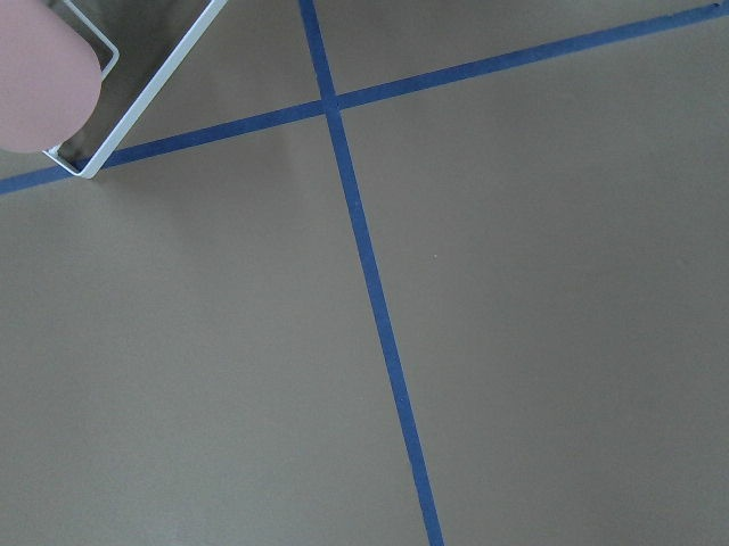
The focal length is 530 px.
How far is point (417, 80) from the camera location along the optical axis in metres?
0.356

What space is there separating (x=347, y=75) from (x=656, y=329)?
274 mm

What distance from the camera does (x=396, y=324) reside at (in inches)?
14.36

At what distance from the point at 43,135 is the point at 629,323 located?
1.247ft

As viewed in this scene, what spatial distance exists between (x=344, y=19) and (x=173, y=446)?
1.033ft

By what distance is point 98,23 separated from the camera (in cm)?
35.2

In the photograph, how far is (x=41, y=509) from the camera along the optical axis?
14.59 inches

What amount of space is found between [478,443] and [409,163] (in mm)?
200

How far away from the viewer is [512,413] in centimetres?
36.8

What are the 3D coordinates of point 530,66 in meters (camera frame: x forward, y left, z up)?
(0.356, -0.112, 0.141)

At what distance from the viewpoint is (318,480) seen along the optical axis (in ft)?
1.214

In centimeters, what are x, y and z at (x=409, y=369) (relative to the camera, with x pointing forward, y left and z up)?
(36.6, -3.1, -6.5)

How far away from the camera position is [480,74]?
356mm

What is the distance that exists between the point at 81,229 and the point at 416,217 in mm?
229

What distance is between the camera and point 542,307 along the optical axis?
364 millimetres

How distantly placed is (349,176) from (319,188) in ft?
0.071

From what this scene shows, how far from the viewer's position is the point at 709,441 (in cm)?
36.9

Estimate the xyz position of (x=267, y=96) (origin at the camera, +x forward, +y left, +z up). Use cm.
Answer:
(35.7, 6.6, 12.1)
